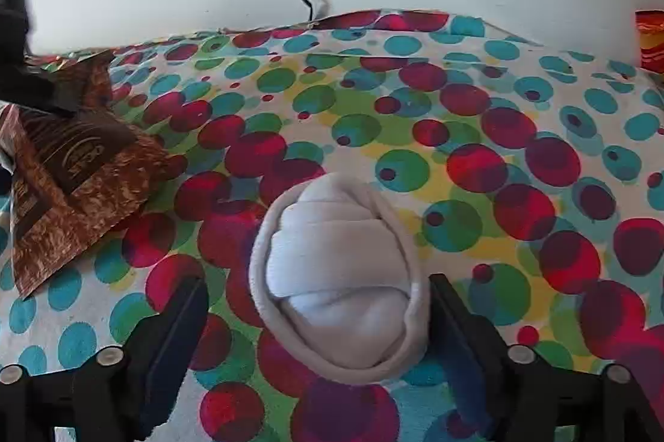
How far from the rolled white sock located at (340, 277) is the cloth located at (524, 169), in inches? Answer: 4.2 in
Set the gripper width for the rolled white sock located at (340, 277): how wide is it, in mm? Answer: 51 mm
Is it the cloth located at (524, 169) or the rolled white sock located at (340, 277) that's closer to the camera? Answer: the rolled white sock
